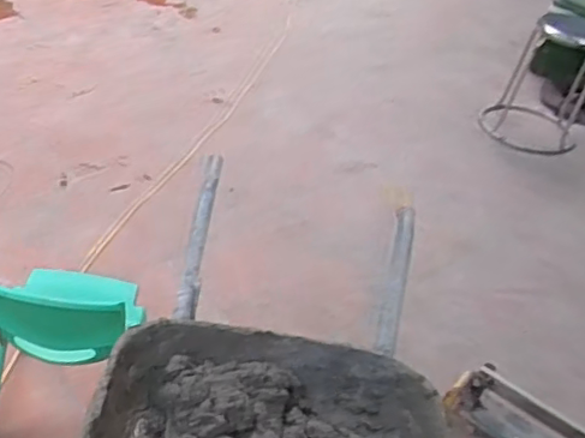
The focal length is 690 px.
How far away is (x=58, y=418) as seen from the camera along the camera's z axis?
1.539m

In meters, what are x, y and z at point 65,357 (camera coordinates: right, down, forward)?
(-0.463, 0.283, 1.342)

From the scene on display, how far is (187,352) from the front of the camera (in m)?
1.175

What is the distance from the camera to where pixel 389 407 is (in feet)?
4.031

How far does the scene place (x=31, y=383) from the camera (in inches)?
60.46

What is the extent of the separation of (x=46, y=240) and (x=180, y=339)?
117.5 centimetres

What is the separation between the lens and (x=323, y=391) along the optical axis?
1230 mm

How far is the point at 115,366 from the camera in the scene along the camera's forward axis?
108.5 centimetres

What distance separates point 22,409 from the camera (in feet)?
4.982

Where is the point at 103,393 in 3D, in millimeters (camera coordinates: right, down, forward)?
(-289, 268, 1014)

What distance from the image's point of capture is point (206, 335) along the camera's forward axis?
1.197 m

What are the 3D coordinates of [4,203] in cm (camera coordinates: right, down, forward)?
(-98.6, -5.6, 224.6)

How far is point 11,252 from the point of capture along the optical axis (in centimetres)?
208.6

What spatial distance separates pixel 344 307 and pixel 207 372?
2.273 ft

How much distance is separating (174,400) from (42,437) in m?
0.581
